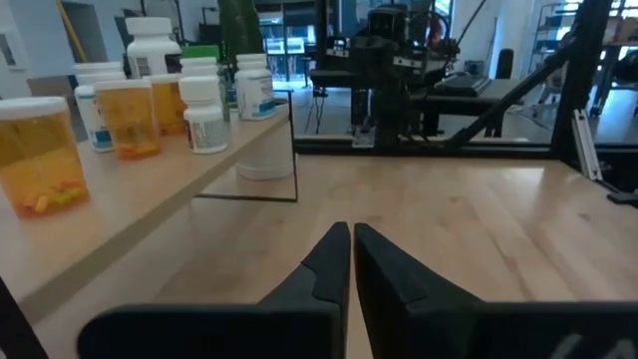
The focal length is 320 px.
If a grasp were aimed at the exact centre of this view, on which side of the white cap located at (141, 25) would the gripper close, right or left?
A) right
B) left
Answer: A
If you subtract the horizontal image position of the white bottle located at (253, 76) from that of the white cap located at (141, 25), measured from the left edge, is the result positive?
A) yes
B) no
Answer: B
